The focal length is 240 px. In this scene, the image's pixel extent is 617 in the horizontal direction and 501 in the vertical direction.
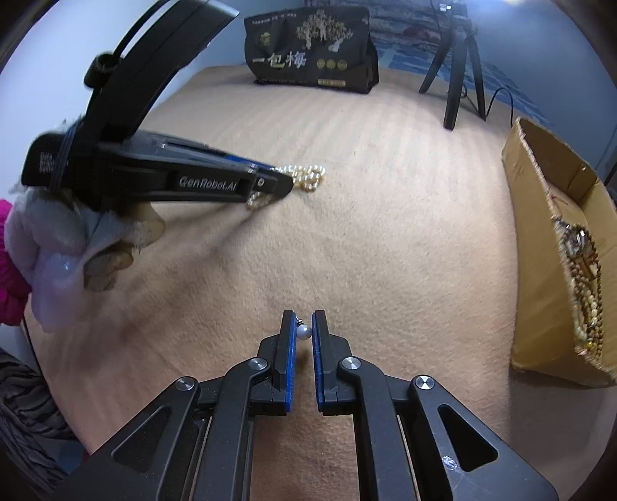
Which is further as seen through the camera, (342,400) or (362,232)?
(362,232)

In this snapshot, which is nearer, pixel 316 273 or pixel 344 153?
pixel 316 273

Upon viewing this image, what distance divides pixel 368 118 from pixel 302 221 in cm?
17.8

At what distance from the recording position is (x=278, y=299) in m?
0.146

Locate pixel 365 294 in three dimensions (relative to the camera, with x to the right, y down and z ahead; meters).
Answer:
(0.038, 0.023, 0.141)

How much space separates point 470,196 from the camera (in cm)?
17.0

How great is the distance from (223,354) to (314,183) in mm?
146

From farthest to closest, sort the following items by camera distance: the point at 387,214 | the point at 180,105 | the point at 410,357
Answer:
the point at 180,105
the point at 387,214
the point at 410,357

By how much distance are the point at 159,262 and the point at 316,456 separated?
0.184 meters

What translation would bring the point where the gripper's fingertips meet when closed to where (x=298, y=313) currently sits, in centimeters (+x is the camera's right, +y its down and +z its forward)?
(-0.4, -0.2, 1.1)

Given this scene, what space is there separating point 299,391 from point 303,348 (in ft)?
0.084

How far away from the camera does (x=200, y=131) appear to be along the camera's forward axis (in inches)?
10.96

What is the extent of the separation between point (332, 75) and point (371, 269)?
320mm

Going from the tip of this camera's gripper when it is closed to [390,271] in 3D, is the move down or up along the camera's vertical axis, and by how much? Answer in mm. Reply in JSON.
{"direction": "up", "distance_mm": 27}

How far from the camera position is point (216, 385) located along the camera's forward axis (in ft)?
0.224

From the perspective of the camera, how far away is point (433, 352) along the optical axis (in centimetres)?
11.7

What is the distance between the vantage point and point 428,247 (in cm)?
15.0

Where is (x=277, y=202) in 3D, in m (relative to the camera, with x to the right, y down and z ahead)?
(-0.021, -0.043, 0.186)

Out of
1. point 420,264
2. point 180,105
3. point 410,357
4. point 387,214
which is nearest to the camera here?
point 410,357

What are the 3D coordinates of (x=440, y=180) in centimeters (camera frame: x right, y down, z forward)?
(12.5, -6.9, 18.3)

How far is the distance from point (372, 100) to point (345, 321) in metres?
0.310

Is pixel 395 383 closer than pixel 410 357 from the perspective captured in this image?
Yes

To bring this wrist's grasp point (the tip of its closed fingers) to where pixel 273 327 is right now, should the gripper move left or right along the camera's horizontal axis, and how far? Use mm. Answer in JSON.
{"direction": "left", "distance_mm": 19}

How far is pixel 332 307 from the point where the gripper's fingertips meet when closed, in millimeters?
20

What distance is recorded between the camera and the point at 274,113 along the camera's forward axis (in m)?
0.274

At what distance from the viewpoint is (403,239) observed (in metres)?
0.156

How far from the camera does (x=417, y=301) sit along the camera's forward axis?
133 mm
